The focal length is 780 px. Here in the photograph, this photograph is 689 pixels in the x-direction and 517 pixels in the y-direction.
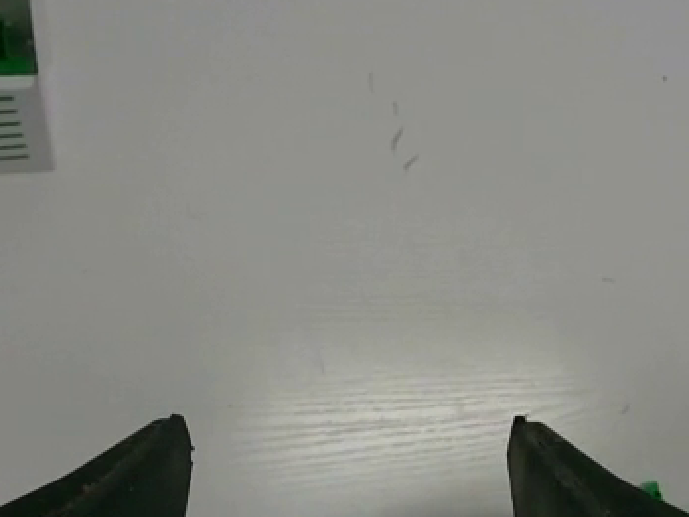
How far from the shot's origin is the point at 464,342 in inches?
18.74

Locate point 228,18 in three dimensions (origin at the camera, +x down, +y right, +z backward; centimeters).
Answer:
(-14.4, -7.0, -48.8)

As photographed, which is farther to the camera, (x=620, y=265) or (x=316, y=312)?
(x=620, y=265)

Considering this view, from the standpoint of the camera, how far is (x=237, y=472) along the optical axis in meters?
0.417

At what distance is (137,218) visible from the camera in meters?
0.440

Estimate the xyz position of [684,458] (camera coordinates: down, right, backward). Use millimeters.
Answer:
(135, 229, -500)

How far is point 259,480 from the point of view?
418 mm

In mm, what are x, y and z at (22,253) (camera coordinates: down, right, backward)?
(-2, -169, -417)

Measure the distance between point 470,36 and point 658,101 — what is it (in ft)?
0.503

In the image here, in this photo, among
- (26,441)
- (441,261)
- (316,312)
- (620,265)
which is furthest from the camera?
(620,265)

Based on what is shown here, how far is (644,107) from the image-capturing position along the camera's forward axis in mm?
567

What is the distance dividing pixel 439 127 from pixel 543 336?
15.2 centimetres

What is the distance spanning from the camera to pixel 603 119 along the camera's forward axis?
21.76 inches

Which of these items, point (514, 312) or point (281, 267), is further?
point (514, 312)

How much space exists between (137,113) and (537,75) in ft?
0.889

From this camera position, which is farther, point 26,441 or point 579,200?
point 579,200

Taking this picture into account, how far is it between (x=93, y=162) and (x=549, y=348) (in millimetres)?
297

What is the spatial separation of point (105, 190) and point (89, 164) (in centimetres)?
1.7

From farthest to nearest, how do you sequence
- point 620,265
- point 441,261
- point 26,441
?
point 620,265 → point 441,261 → point 26,441

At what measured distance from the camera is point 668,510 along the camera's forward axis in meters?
0.093

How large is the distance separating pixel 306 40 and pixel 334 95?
0.127 feet

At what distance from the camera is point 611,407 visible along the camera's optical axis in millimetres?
494

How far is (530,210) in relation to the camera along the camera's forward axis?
20.28 inches
